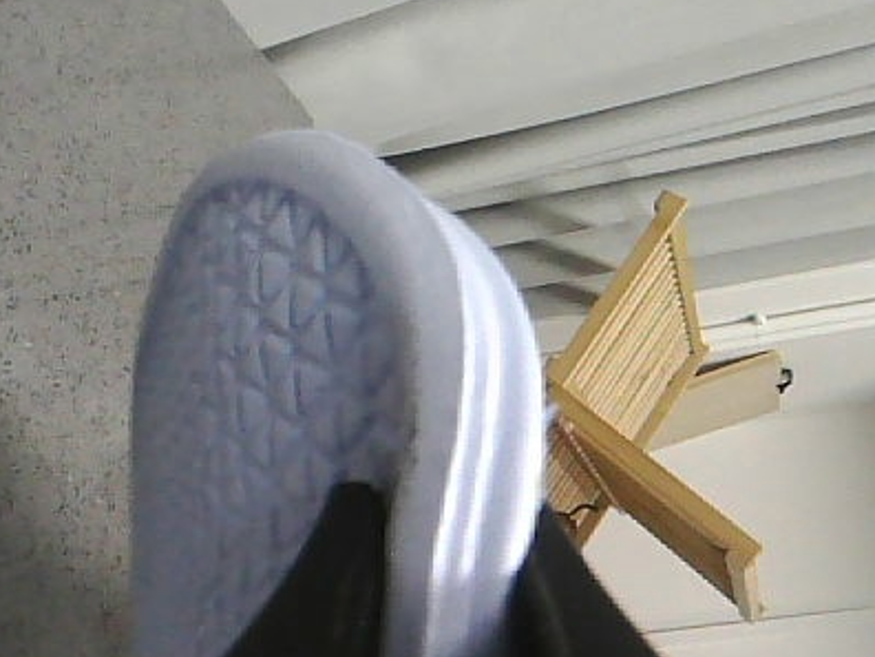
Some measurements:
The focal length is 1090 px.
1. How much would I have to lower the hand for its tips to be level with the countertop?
Approximately 0.227 meters
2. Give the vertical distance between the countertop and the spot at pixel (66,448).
Approximately 0.000 meters
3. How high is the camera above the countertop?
Approximately 0.257 meters
